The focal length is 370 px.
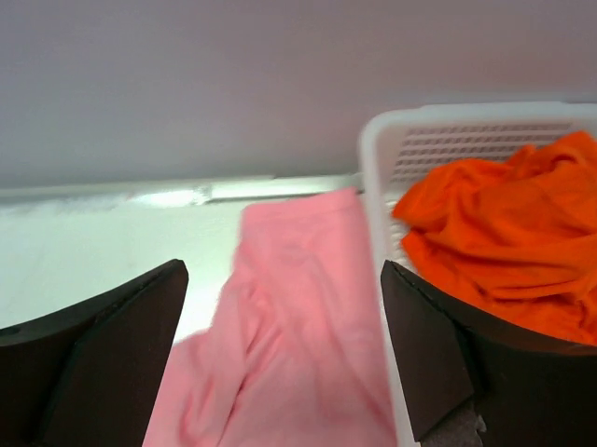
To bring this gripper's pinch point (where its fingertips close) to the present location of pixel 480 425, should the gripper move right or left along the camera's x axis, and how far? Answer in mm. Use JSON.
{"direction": "right", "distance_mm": 42}

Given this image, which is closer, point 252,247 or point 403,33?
point 403,33

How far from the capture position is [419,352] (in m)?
0.106

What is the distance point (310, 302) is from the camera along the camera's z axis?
37.5 cm

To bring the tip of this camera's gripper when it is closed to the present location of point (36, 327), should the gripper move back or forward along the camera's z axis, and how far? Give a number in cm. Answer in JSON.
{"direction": "back", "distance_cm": 7.1}

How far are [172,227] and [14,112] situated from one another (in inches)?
6.62

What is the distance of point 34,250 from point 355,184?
358 millimetres

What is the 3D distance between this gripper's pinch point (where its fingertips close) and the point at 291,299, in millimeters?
232

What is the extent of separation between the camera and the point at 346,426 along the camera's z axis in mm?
338

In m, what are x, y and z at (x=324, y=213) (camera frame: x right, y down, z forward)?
(0.028, -0.017, 0.405)

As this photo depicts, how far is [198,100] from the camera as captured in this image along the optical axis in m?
0.295

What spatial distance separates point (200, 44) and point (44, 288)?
0.299 m

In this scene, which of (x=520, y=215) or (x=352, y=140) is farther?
(x=352, y=140)

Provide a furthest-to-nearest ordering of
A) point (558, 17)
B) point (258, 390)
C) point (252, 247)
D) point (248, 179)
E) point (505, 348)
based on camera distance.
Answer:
point (248, 179) → point (252, 247) → point (258, 390) → point (558, 17) → point (505, 348)

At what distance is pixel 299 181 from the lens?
42.4 centimetres

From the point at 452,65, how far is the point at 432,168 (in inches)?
4.58

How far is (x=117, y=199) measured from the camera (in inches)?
16.01

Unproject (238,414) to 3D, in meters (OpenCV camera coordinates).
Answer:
(-0.056, 0.174, 0.339)

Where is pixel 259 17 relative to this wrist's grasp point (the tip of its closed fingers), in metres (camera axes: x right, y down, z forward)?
(-0.018, -0.150, 0.078)

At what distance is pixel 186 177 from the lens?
41.5 cm

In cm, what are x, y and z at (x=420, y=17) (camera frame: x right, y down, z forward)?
(8.0, -14.0, 23.8)

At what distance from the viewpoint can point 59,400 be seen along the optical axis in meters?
0.071

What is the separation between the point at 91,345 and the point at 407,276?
0.309 feet

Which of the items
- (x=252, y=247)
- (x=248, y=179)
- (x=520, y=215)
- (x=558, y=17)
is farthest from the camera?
(x=248, y=179)

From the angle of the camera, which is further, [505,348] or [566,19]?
[566,19]

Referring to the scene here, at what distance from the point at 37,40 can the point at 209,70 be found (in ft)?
0.349

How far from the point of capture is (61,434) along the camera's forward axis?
7.5 cm
